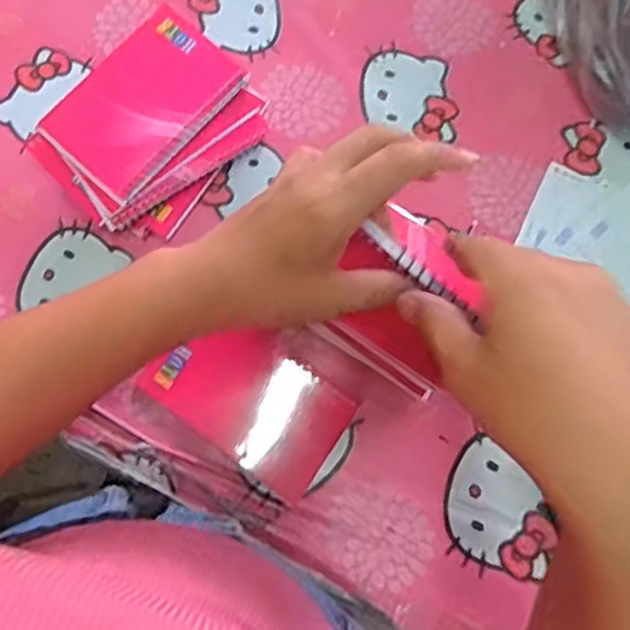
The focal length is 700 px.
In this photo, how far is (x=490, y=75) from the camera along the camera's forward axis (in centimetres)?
55.4

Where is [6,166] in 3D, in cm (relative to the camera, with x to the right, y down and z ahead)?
(-23.3, -11.2, 48.8)

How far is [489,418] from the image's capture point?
270mm

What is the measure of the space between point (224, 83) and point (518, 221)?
0.236 metres

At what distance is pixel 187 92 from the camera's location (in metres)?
0.461

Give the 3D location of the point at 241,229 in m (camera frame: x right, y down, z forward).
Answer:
(-0.035, -0.041, 0.316)

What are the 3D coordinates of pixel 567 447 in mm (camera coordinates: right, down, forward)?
(80, 40, 254)

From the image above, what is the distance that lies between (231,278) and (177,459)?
19.5 centimetres

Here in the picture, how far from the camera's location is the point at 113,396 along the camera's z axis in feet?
1.540

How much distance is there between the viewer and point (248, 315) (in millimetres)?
325

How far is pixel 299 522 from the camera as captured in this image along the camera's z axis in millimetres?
473

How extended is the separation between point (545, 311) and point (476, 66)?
0.357 m

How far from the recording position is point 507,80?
55.5 cm

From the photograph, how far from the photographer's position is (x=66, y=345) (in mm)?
311

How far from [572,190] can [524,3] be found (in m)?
0.164

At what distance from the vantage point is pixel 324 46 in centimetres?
53.9

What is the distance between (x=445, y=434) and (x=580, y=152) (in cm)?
23.7
